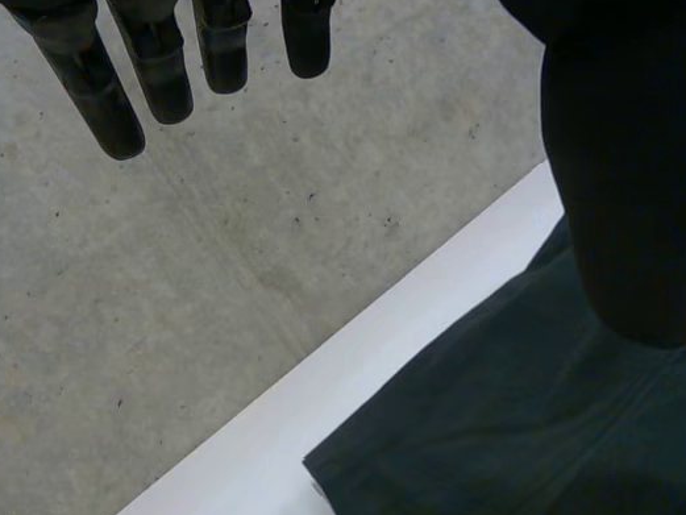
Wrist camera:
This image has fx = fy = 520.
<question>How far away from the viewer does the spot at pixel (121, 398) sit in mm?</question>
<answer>586</answer>
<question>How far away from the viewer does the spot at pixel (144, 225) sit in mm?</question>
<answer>614</answer>
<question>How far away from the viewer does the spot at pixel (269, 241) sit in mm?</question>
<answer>670</answer>
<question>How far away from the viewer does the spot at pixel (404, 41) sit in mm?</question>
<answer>774</answer>
